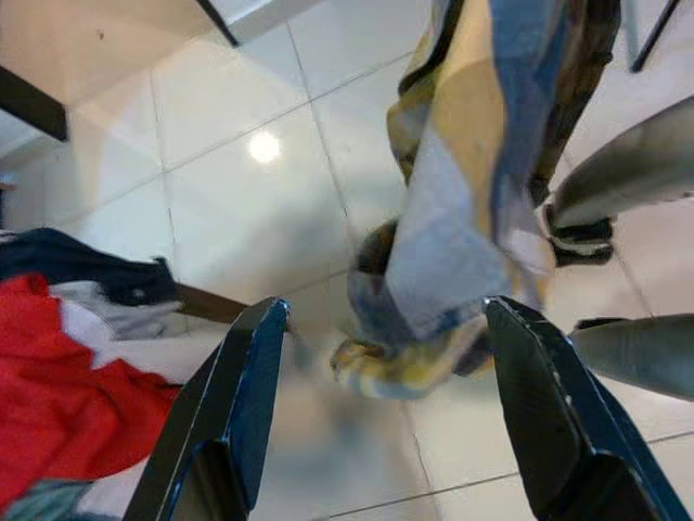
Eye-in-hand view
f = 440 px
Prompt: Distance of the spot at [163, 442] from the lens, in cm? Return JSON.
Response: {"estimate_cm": 6.8}

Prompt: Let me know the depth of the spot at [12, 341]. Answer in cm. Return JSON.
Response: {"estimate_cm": 44.8}

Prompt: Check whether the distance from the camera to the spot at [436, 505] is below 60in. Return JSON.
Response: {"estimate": true}

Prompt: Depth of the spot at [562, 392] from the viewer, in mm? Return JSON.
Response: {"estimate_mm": 73}

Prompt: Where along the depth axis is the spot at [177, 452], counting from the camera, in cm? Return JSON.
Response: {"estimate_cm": 6.5}

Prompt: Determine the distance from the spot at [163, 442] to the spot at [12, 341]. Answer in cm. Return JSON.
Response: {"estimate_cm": 49.7}

